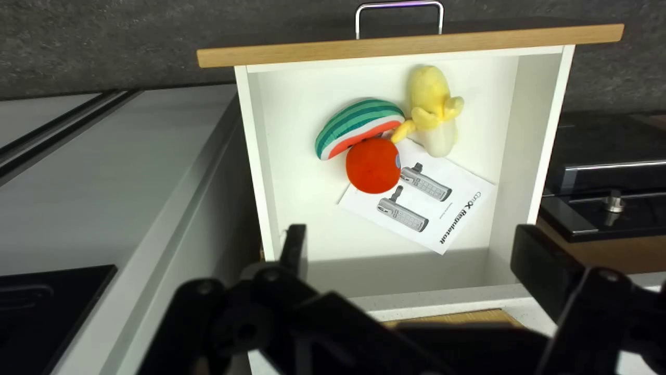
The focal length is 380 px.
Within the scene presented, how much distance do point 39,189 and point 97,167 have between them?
0.08m

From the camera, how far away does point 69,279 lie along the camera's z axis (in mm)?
354

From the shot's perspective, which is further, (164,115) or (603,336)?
(164,115)

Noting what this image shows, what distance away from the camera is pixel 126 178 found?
1.848ft

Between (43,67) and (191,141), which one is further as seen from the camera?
(43,67)

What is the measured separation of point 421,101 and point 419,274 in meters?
0.34

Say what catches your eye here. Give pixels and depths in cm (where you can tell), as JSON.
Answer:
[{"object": "printed sheet", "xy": [442, 208], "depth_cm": 64.0}, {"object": "open white drawer", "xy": [553, 140]}, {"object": "tan strip", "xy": [458, 315]}, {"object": "watermelon slice", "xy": [359, 125], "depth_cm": 51.2}, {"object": "yellow banana toy", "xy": [432, 99], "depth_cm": 50.5}]

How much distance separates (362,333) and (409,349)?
0.01 meters

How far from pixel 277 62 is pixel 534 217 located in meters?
0.42

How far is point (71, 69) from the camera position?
3.866 feet

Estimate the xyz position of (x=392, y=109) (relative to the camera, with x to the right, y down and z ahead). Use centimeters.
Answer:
(8.0, -10.9, 52.5)

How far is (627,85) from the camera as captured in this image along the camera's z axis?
4.131ft

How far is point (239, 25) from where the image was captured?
1.11 m

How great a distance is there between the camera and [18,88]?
119.4 cm

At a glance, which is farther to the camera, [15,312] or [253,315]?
[15,312]

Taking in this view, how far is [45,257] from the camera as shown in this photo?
1.296ft

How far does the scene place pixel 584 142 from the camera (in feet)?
2.81

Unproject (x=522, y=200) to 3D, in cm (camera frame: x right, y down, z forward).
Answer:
(27.8, 1.7, 56.7)
